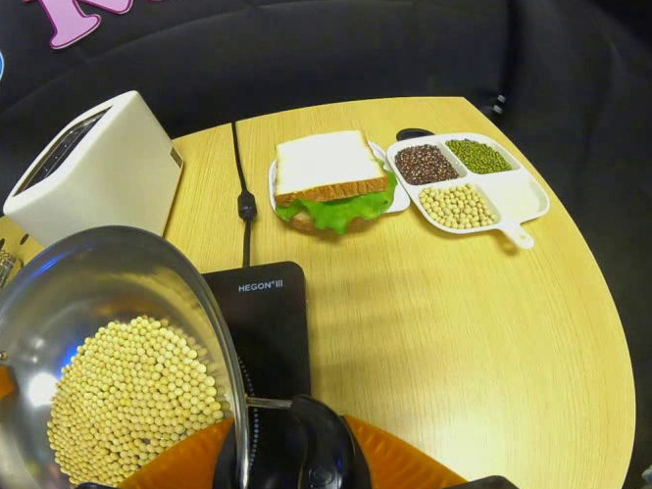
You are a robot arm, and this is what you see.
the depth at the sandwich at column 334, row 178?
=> 289 mm
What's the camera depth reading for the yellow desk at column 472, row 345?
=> 224 mm
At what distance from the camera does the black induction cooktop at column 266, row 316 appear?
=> 216 mm
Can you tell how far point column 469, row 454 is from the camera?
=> 167 mm
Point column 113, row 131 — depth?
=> 260 mm
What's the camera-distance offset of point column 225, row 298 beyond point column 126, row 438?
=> 95 mm
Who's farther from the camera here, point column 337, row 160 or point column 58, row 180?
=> Point column 337, row 160
